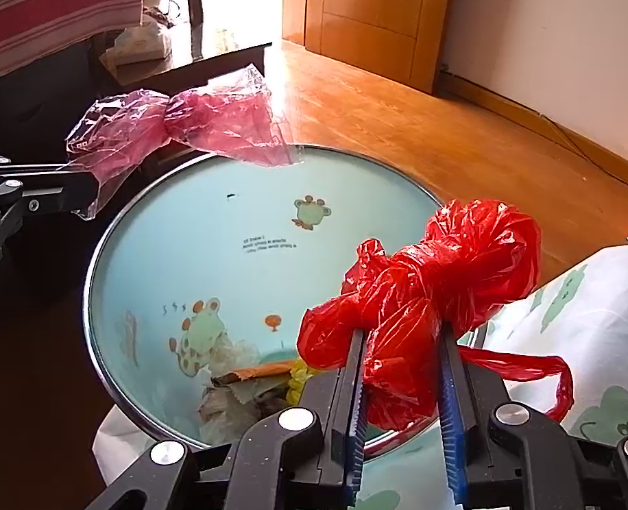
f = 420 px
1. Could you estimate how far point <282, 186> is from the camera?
319 mm
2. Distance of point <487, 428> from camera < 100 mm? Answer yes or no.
Yes
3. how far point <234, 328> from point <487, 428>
339 mm
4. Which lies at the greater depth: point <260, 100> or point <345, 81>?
Point <345, 81>
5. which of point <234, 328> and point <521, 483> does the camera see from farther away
Point <234, 328>
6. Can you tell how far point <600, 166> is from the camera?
1363 mm
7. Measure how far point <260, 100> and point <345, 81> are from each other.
1767 mm
